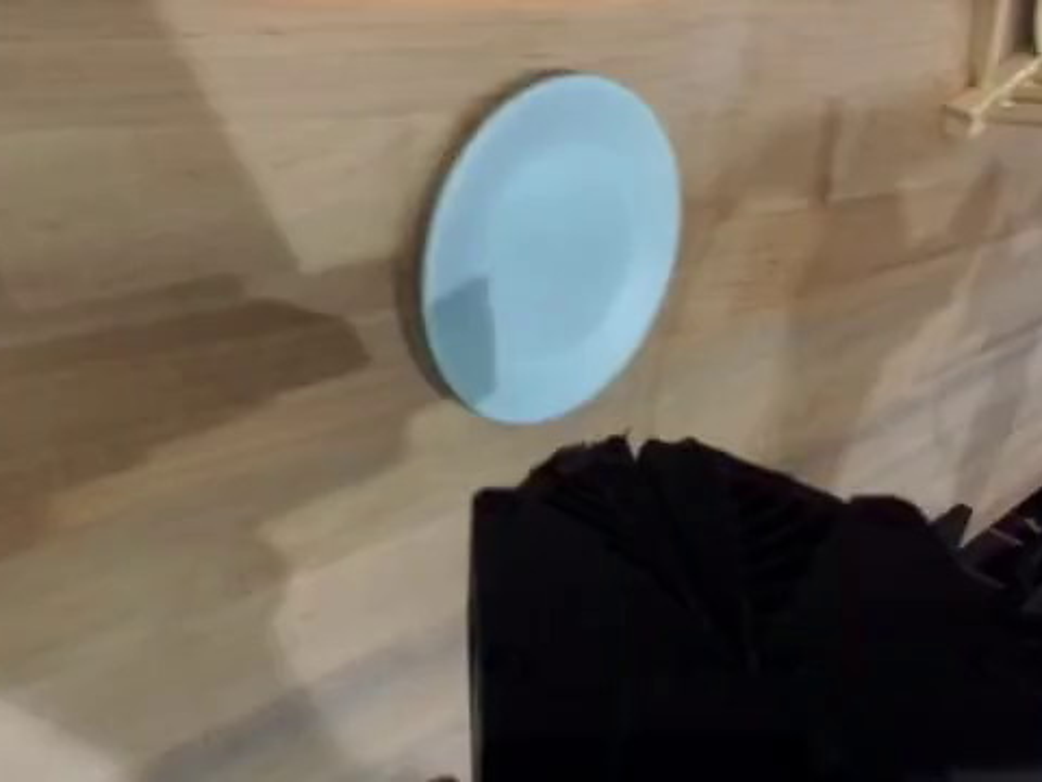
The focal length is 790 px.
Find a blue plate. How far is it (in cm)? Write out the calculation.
Location: (552, 246)
Edges: (501, 422), (592, 73)
Size in the image = sqrt((592 - 501)^2 + (422 - 73)^2) = 361 px
Real size: about 11.5 cm
Distance from the camera = focal length * real size / size in the image = 790 * 11.5 / 361 = 25.2 cm
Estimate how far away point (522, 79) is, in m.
0.237
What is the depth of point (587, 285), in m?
0.280
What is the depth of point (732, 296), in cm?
34.7
